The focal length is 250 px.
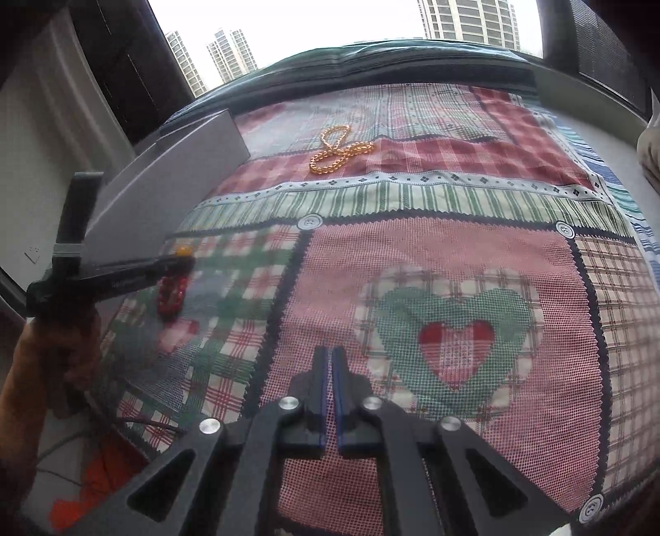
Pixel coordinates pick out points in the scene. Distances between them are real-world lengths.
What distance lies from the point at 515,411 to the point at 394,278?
0.384 feet

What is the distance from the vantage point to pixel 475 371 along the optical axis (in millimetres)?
117

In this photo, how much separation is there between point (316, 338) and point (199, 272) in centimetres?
15.1

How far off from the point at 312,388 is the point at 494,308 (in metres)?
0.125

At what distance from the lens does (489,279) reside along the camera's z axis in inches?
5.76

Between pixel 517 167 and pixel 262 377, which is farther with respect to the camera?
pixel 517 167

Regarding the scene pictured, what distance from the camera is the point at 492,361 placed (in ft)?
0.383

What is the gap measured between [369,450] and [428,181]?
0.778 ft

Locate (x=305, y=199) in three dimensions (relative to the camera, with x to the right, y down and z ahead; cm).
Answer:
(-2.1, -8.8, 25.2)

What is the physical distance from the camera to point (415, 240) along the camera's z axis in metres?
0.181

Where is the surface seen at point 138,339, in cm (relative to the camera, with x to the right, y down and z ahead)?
(-18.8, 5.5, 20.0)

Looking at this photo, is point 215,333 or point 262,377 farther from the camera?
point 215,333

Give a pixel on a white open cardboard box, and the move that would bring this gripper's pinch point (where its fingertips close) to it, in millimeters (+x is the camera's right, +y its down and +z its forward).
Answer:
(177, 185), offset (-207, -175, 163)

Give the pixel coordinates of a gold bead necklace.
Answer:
(338, 150)

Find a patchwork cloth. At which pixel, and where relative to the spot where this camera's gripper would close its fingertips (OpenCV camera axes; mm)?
(453, 198), offset (115, -115, 70)

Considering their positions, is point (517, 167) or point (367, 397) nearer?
point (367, 397)

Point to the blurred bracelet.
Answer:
(171, 290)

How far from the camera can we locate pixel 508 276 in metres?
0.143

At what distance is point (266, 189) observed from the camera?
0.948 feet

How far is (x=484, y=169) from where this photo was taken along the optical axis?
21.3 centimetres

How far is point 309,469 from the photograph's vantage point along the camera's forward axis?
111 millimetres
